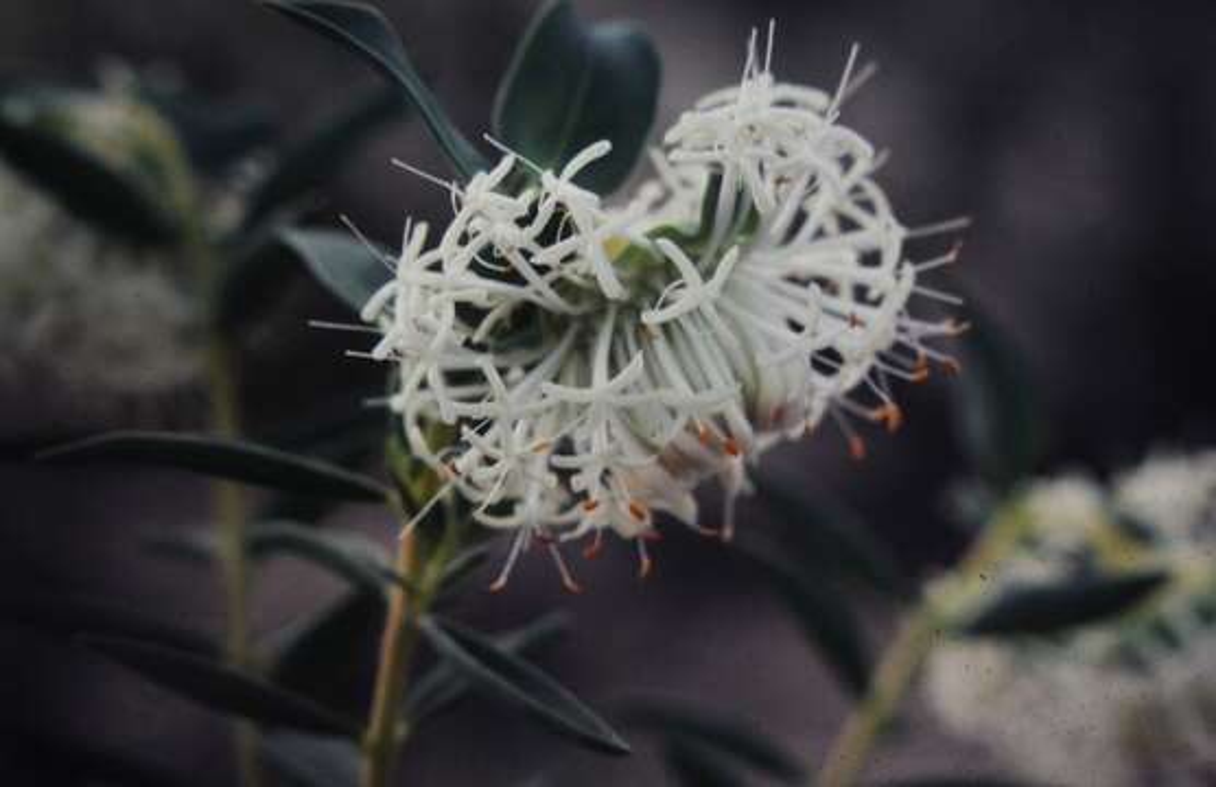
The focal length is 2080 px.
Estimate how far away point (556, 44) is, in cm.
15.7
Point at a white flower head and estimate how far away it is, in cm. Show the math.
Location: (652, 318)
Edge pixels: (403, 427), (893, 217)
Apparent span = sqrt((893 - 403)^2 + (427 - 217)^2) = 533 px
Actual span: about 3.7 cm
Distance = focal length * actual span / apparent span = 2080 * 3.7 / 533 = 14.4 cm
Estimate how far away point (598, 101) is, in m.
0.154
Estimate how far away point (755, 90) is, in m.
0.141
